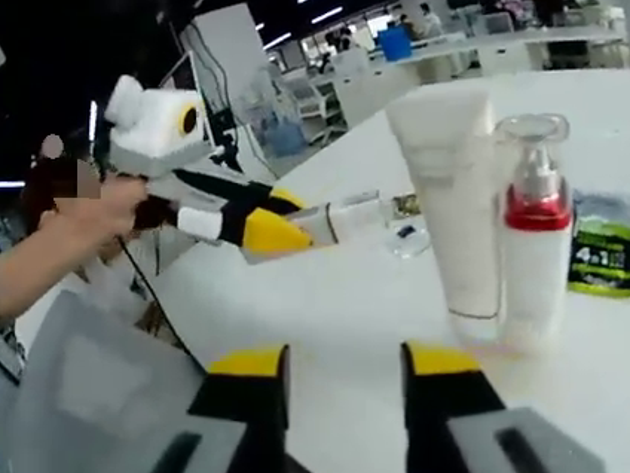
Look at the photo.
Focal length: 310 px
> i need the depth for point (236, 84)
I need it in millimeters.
Depth: 4194 mm.
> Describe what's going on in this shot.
A wrist or gripper camera looks across a white table, with its own yellow-tipped jaws at the bottom of the frame. A white tube, a pump bottle and a green and black packet stand or lie on the right, while a person's arm holds another yellow-tipped gripper on the left. Behind them is an open office with desks, chairs and people.
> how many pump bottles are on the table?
One
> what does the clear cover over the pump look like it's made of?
Clear plastic
